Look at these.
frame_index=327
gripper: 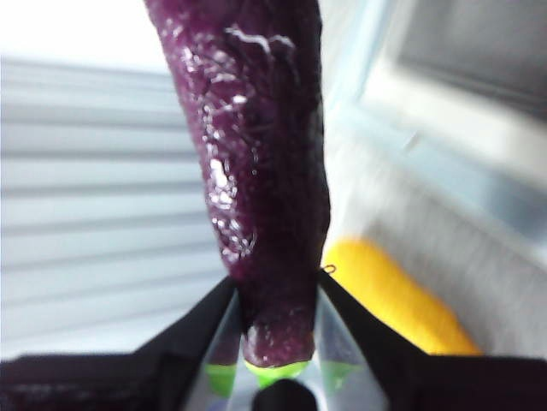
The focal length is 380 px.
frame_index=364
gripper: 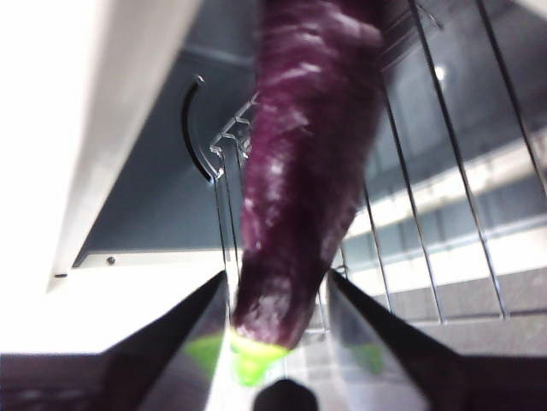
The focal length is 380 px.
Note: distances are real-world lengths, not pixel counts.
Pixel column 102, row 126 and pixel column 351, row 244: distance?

roughly 22.8 centimetres

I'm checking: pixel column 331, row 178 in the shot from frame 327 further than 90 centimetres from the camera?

No.

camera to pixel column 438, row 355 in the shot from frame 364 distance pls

7.5 centimetres from the camera.

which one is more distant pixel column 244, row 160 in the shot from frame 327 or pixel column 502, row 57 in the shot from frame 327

Pixel column 502, row 57 in the shot from frame 327 is deeper.

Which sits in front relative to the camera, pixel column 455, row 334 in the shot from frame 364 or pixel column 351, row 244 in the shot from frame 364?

That would be pixel column 455, row 334 in the shot from frame 364.

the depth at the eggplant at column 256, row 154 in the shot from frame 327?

It's 8.9 centimetres away.

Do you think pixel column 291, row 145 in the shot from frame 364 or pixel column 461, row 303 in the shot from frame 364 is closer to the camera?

Pixel column 291, row 145 in the shot from frame 364 is closest.

